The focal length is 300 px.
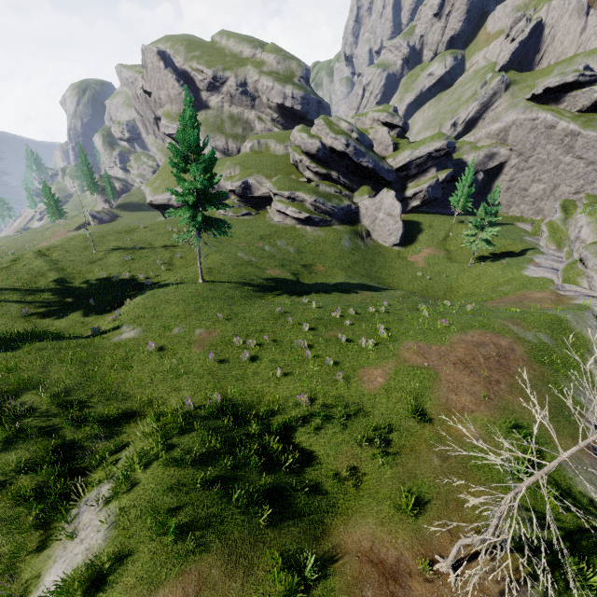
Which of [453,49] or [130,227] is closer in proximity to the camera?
[130,227]

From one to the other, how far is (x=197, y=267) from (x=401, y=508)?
2939cm

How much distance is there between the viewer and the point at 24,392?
15.1 meters

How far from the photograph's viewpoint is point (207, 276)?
30391 millimetres

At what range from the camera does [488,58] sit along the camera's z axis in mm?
72625

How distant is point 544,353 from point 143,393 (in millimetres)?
24338

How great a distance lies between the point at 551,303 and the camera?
89.0ft

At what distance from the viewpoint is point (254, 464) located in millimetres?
11953

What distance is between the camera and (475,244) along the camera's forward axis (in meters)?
41.0

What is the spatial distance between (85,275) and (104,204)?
5563cm

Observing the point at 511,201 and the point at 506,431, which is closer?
the point at 506,431

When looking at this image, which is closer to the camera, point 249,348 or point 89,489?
point 89,489

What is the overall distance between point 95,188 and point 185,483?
83.1 meters

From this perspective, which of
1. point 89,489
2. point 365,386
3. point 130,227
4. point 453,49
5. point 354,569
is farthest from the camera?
point 453,49

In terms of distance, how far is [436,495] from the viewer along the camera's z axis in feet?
34.8

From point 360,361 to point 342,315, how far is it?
23.5 ft

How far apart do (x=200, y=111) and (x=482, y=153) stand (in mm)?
58804

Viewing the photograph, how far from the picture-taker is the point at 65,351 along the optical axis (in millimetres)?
18078

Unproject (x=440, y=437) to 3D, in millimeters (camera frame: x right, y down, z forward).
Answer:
(6456, 6329, 13547)

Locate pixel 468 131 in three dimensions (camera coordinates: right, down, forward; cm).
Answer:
(3743, -3681, 6562)

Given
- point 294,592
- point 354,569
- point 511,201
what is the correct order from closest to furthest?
1. point 294,592
2. point 354,569
3. point 511,201

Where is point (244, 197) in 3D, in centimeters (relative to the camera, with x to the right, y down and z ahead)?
(-959, -1810, 5338)

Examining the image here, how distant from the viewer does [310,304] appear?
27156 millimetres
